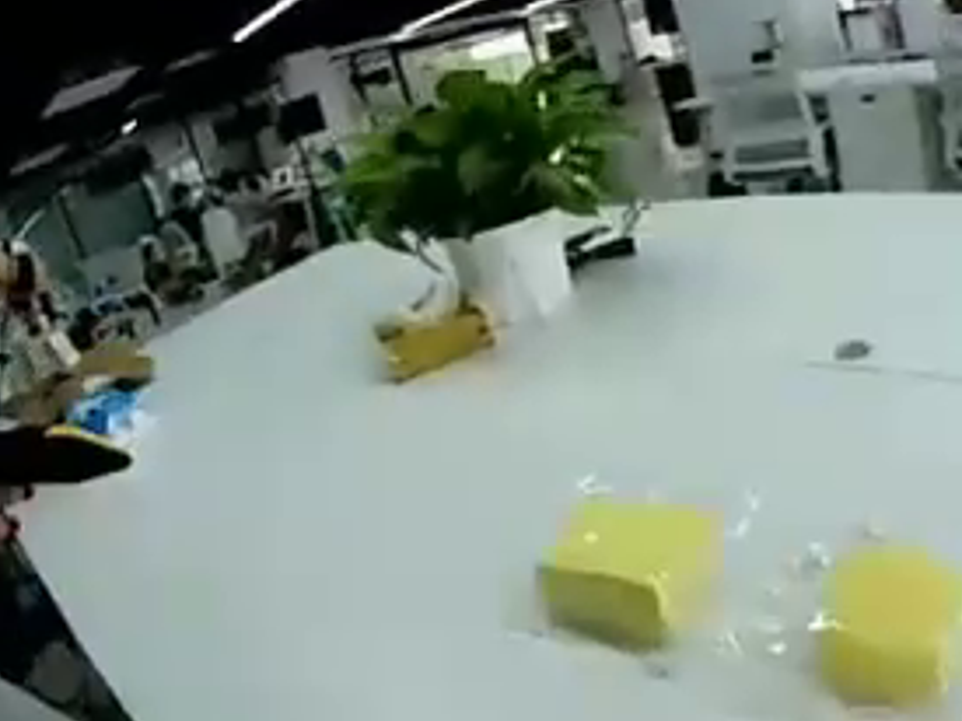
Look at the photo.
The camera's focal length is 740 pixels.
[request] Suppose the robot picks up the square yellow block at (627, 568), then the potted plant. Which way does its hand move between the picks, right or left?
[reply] left
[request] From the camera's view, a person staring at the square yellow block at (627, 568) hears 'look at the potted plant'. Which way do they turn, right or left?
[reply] left
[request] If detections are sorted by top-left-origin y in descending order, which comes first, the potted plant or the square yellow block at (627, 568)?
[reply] the square yellow block
